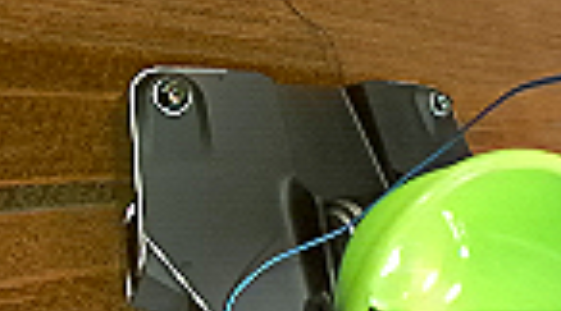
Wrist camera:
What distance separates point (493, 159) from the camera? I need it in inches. It's 5.0 in away.
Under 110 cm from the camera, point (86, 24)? yes
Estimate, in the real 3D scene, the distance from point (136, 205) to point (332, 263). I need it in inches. Around 10.2 in, point to point.
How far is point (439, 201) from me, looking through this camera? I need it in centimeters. About 14.7 cm from the camera.
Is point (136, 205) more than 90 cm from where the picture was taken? no
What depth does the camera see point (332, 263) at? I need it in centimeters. Roughly 45.2 cm from the viewpoint.
